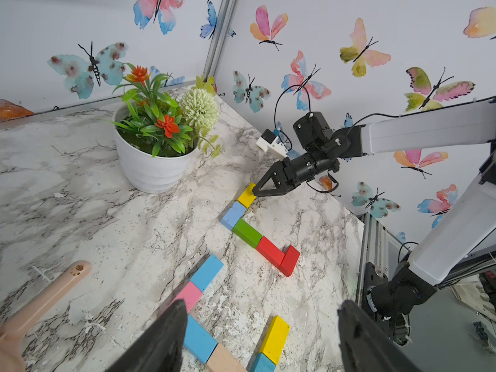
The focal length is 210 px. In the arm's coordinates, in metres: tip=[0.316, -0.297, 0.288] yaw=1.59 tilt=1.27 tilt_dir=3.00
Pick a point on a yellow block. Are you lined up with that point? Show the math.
Yellow block: at (272, 347)
Where the gripper would land if it went straight down: (168, 370)
Offset right in the picture ≈ 0.150 m
Offset up in the picture ≈ 0.030 m
Picture right, in the arm's axes = (cos(yaw), sin(yaw)) = (cos(1.59), sin(1.59)) = (-0.019, 1.000)
Picture up, in the arm's axes = (-sin(yaw), cos(yaw)) = (-1.000, -0.019)
Move = offset right × picture right + offset up × picture up = 0.150 × (-0.019, 1.000) + 0.030 × (-1.000, -0.019) = (-0.033, 0.149) m
Target = tip + move = (0.316, -0.297) + (-0.033, 0.149) = (0.283, -0.148) m
Length of the move = √((-0.033)² + 0.149²) = 0.153 m
Lined up (within 0.02 m)? 0.153 ≥ 0.02, so no
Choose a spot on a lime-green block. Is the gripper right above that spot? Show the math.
Lime-green block: at (243, 229)
Where the gripper would land if it went straight down: (168, 370)
Offset right in the picture ≈ 0.084 m
Offset up in the picture ≈ 0.216 m
Picture right, in the arm's axes = (cos(yaw), sin(yaw)) = (cos(1.59), sin(1.59)) = (-0.019, 1.000)
Picture up, in the arm's axes = (-sin(yaw), cos(yaw)) = (-1.000, -0.019)
Move = offset right × picture right + offset up × picture up = 0.084 × (-0.019, 1.000) + 0.216 × (-1.000, -0.019) = (-0.218, 0.080) m
Target = tip + move = (0.316, -0.297) + (-0.218, 0.080) = (0.098, -0.217) m
Length of the move = √((-0.218)² + 0.080²) = 0.232 m
Lined up (within 0.02 m)? 0.232 ≥ 0.02, so no
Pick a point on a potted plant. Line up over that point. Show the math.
Potted plant: at (162, 127)
Where the gripper would land if it went straight down: (168, 370)
Offset right in the picture ≈ -0.101 m
Offset up in the picture ≈ 0.237 m
Picture right, in the arm's axes = (cos(yaw), sin(yaw)) = (cos(1.59), sin(1.59)) = (-0.019, 1.000)
Picture up, in the arm's axes = (-sin(yaw), cos(yaw)) = (-1.000, -0.019)
Move = offset right × picture right + offset up × picture up = -0.101 × (-0.019, 1.000) + 0.237 × (-1.000, -0.019) = (-0.235, -0.106) m
Target = tip + move = (0.316, -0.297) + (-0.235, -0.106) = (0.081, -0.403) m
Length of the move = √((-0.235)² + (-0.106)²) = 0.258 m
Lined up to begin with (within 0.02 m)? 0.258 ≥ 0.02, so no
